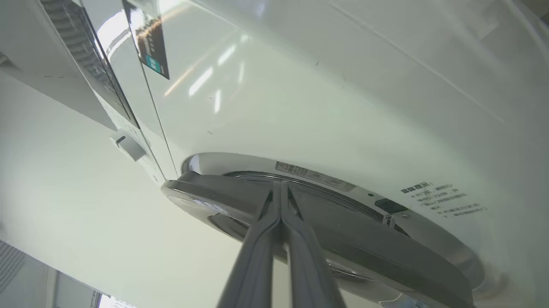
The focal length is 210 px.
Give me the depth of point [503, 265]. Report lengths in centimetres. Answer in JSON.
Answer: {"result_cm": 15.4}
